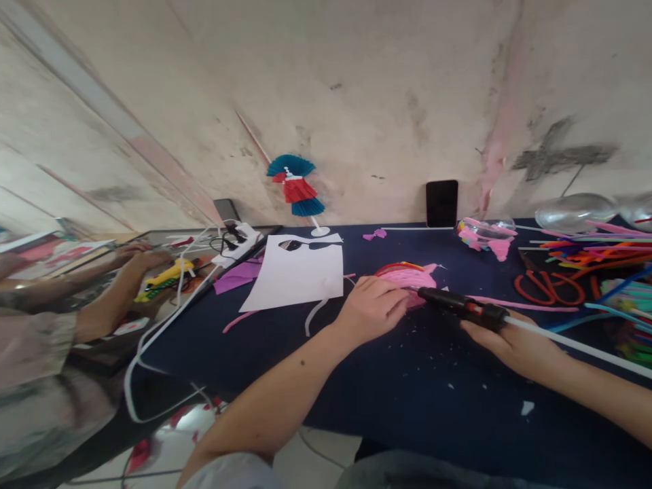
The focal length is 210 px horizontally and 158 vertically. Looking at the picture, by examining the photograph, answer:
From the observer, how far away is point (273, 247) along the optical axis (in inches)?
24.72

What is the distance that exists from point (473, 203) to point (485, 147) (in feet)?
0.547

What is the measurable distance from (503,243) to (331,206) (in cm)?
46.5

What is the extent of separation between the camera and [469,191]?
1.511ft

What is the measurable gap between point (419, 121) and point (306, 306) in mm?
532

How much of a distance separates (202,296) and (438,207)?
0.899 metres

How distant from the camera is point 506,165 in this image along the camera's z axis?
1.267 feet

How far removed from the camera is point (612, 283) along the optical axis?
0.797 ft

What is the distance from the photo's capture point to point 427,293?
0.250 meters

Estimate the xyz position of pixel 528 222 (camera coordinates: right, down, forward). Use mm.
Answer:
(530, -77, 474)

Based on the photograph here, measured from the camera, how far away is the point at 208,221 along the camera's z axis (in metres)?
0.957

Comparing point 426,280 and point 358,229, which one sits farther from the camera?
point 358,229

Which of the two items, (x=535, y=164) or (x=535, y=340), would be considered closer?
(x=535, y=340)

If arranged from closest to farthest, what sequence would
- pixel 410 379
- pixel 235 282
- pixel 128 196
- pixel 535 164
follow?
pixel 410 379 → pixel 535 164 → pixel 235 282 → pixel 128 196

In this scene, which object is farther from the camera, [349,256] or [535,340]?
[349,256]

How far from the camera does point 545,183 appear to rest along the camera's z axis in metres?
0.385

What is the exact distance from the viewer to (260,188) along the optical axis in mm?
695

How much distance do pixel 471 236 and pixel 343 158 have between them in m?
0.379

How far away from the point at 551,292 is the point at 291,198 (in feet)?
1.967

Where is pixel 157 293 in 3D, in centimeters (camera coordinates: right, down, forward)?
(-43.2, 17.3, 64.5)

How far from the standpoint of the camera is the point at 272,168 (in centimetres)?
56.0

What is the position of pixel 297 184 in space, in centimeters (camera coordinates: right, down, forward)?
(-6.8, -19.8, 55.4)

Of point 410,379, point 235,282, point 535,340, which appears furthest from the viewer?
point 235,282
